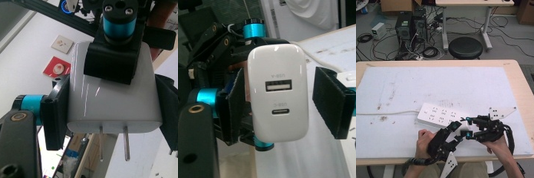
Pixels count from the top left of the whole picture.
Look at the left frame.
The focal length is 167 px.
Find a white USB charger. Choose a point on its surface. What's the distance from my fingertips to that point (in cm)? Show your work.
Where the fingertips would meet: pixel (111, 88), depth ≈ 11.2 cm
White USB charger: pixel (110, 97), depth ≈ 8.0 cm
Forward = object depth − fingertip depth = 8.0 − 11.2 = -3.2 cm
Right of the fingertips ≈ -0.3 cm
Down from the fingertips ≈ 0.4 cm
Straight-line distance = √(forward² + right² + down²) = √((-3.2)² + (-0.3)² + 0.4²) = 3.2 cm
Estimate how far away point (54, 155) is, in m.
1.67
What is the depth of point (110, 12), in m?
0.09
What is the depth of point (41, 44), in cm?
357.1
